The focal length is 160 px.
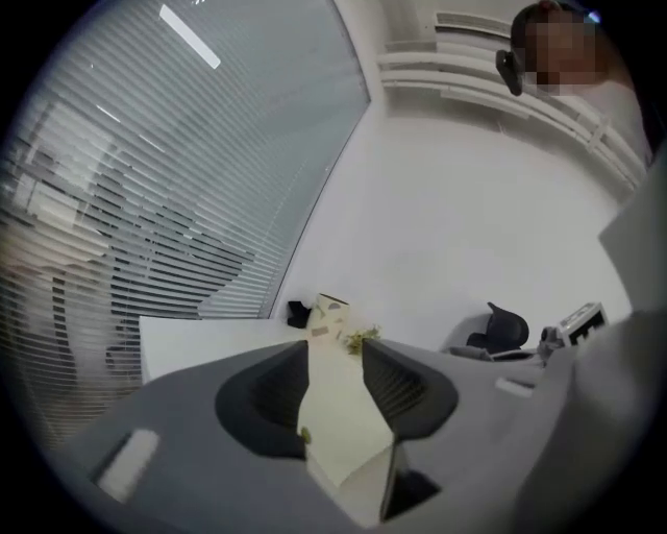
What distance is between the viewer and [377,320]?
75.7cm

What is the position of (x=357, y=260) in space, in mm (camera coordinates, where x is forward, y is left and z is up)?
(868, -129, 37)

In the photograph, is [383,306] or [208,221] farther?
[383,306]

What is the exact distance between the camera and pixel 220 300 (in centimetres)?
47.5

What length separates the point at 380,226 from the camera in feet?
2.83

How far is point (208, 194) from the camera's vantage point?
0.35 metres

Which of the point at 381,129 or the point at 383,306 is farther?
the point at 381,129

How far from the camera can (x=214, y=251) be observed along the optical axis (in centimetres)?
41.7

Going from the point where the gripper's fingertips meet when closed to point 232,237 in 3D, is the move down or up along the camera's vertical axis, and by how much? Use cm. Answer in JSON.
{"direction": "up", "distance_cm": 15.0}

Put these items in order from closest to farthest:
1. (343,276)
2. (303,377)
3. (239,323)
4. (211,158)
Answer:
1. (303,377)
2. (211,158)
3. (239,323)
4. (343,276)

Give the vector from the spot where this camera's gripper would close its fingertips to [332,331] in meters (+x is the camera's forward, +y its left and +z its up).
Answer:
(0.571, 0.016, -0.238)

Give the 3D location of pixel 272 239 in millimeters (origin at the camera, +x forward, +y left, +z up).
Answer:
(613, 255, 112)

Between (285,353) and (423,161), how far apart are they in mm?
1243

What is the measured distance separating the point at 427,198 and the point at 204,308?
1.17 m

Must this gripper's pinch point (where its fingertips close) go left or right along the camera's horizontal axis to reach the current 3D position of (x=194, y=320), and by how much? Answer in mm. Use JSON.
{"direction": "left", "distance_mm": 416}

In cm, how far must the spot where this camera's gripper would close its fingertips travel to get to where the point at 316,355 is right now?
47.7

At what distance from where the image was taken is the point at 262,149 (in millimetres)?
431

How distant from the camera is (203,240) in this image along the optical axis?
0.38 meters

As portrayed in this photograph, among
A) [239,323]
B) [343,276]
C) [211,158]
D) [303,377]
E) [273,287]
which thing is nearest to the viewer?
[303,377]

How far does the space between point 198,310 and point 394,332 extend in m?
0.82

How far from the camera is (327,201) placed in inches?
31.37

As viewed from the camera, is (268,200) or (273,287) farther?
(273,287)

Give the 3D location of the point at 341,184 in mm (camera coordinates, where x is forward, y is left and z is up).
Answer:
(857, -38, 485)

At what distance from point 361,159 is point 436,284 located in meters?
0.93

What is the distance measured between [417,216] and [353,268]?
465 mm

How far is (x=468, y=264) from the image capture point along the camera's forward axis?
64.8 centimetres

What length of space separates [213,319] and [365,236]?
81.2cm
